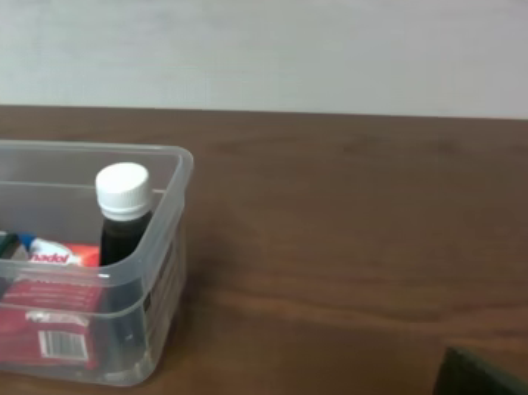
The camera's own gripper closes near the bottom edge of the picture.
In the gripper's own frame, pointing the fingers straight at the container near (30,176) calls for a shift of 12.5 cm to the left and 5.3 cm down.
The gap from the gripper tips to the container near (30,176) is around 29.0 cm.
